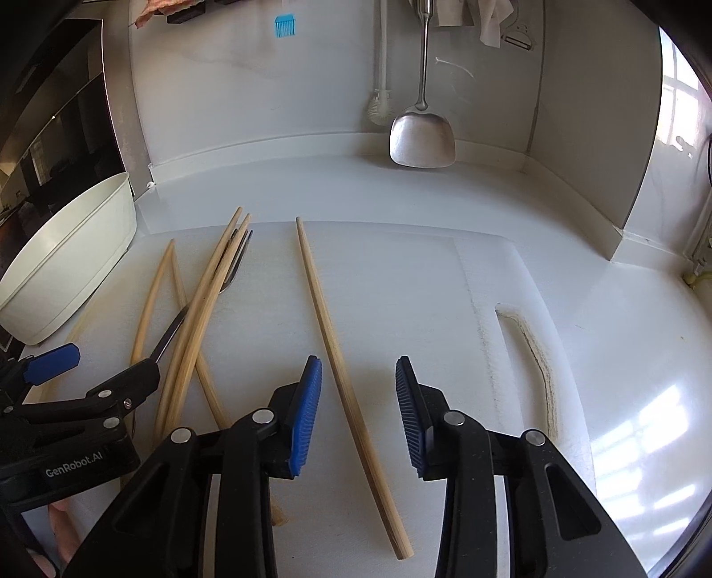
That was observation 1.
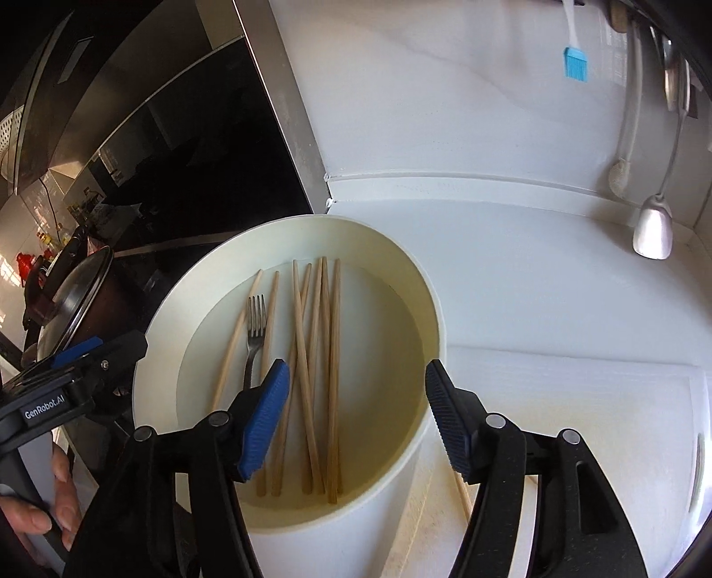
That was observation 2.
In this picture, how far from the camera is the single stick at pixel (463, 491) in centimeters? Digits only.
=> 15.6
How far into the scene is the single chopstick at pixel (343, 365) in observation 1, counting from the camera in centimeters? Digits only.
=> 13.4
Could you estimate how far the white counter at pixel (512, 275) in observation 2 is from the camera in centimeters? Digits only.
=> 26.7
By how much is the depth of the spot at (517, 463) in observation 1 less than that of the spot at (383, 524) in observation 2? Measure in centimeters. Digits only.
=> 10.3
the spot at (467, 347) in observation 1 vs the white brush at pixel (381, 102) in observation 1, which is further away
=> white brush at pixel (381, 102) in observation 1
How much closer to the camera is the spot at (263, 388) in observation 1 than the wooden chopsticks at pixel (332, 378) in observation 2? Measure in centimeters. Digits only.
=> 9.2
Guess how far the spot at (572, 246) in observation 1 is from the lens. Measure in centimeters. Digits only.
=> 23.7
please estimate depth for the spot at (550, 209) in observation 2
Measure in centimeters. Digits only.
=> 31.9
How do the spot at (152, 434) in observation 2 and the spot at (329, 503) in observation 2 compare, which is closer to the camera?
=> spot at (152, 434) in observation 2
